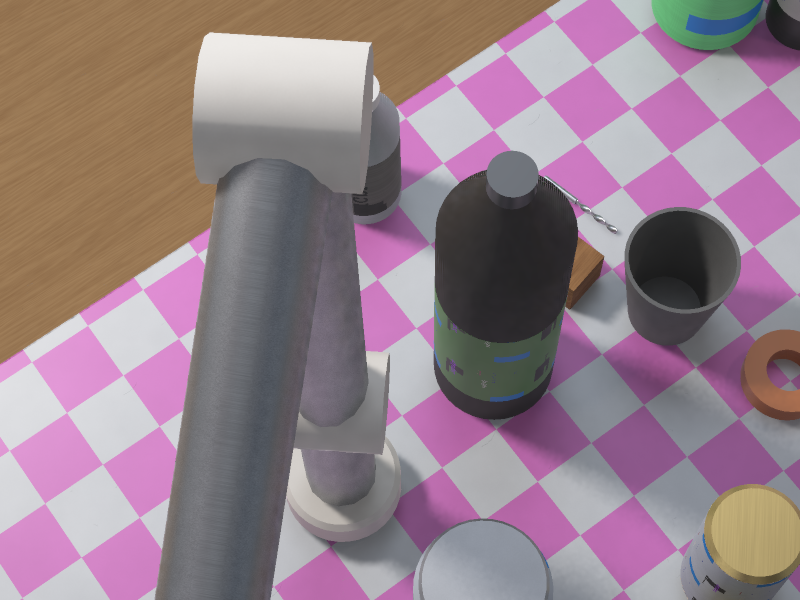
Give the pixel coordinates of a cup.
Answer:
[678,273]

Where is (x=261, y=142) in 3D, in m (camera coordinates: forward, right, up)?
(0.718, -0.056, 0.064)

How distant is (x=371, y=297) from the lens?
1324 mm

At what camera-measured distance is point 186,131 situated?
223.6 centimetres

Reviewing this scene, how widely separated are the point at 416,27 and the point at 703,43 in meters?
0.94

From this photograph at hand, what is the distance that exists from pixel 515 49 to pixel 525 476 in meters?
0.35

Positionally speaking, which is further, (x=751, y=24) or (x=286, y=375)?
(x=751, y=24)

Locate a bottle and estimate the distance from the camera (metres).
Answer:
[501, 286], 1.066 metres

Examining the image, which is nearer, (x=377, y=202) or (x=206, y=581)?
(x=206, y=581)

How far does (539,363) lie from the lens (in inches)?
47.45

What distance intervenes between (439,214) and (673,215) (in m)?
0.23

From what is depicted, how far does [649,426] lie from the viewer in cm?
128.2

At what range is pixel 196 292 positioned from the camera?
1.33m

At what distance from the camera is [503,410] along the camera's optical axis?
126.8 cm

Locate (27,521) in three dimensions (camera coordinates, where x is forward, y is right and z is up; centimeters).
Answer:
(126.1, -26.6, -15.8)

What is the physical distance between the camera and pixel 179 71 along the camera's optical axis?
2.27 meters

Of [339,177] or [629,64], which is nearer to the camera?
[339,177]

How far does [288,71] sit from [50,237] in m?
1.51

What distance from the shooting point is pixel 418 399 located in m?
1.29
